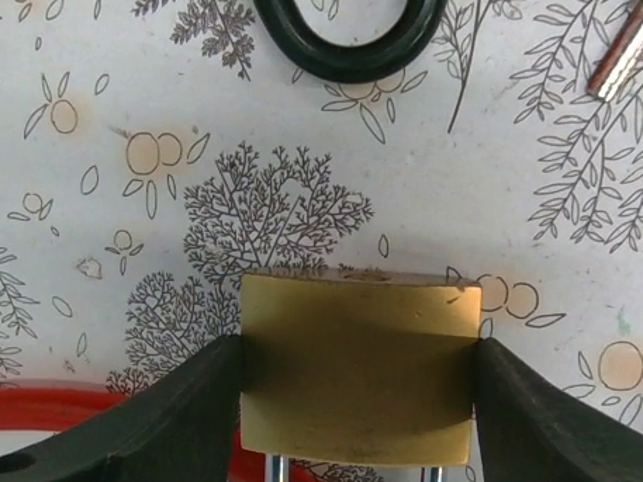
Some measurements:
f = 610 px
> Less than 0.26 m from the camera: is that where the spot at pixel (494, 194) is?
yes
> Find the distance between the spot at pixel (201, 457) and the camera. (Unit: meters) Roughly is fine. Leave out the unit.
0.11
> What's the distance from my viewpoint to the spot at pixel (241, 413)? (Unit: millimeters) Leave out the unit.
146
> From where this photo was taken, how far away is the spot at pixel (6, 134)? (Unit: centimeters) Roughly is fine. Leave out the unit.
17
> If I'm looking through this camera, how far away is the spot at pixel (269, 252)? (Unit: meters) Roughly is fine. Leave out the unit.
0.16
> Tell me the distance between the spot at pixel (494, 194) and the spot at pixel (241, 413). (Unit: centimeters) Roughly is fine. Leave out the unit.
8
